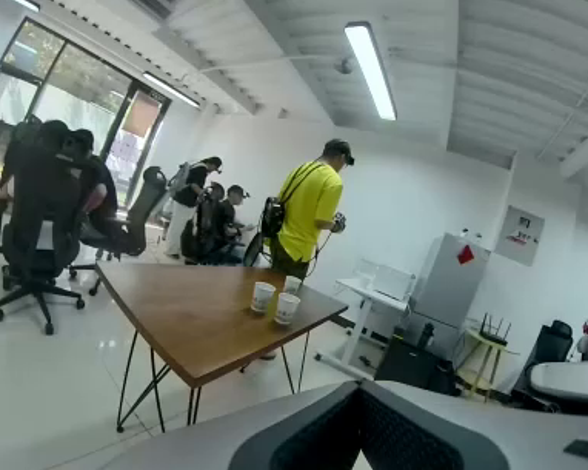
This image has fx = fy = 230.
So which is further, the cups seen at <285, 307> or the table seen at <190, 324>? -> The cups.
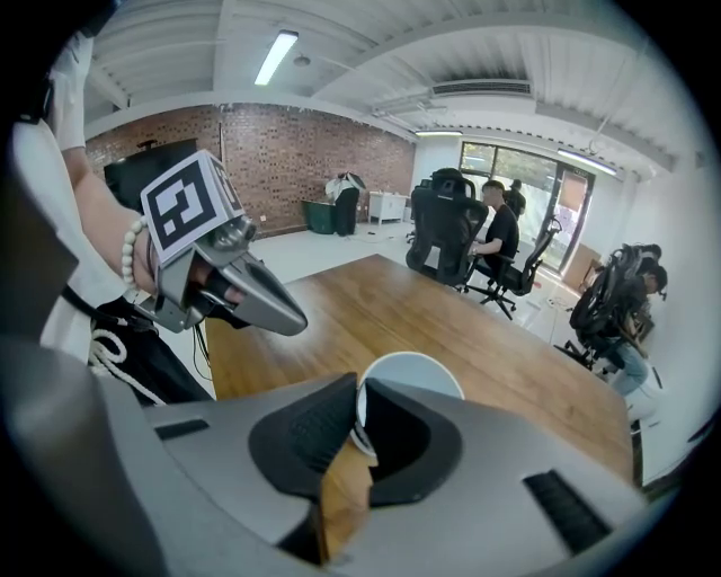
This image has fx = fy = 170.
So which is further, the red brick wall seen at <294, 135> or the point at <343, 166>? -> The point at <343, 166>.
